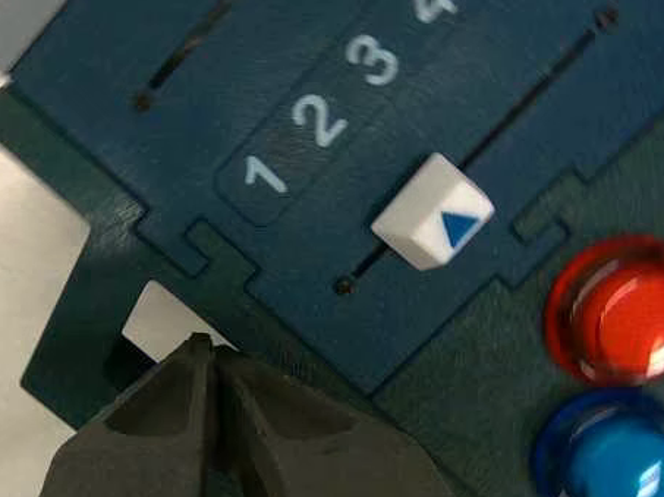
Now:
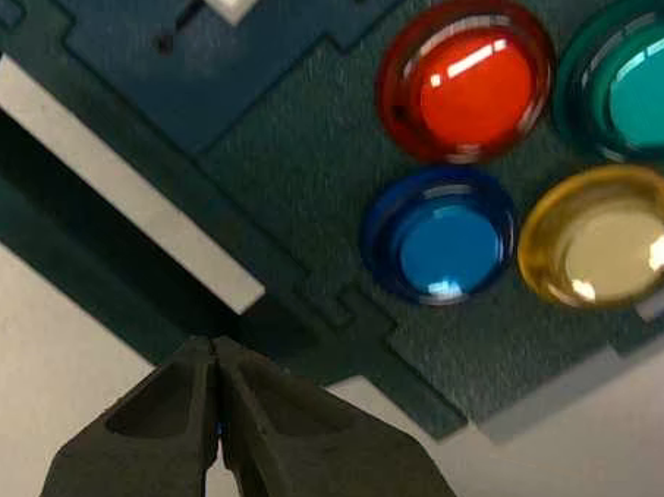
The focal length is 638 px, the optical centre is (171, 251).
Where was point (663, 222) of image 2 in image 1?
out of view
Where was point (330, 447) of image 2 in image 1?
on the gripper
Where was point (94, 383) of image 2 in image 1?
out of view
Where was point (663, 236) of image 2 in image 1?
out of view
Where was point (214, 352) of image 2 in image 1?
on the gripper
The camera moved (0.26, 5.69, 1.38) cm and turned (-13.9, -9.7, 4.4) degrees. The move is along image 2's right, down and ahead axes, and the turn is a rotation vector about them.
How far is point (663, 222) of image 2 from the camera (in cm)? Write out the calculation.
Same point in image 1: out of view, so can't triangulate
Depth by eye ~ 12.6 cm
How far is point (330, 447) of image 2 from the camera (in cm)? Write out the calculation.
Same point in image 1: it moves with the camera, so can't triangulate
Depth by eye ~ 8.3 cm
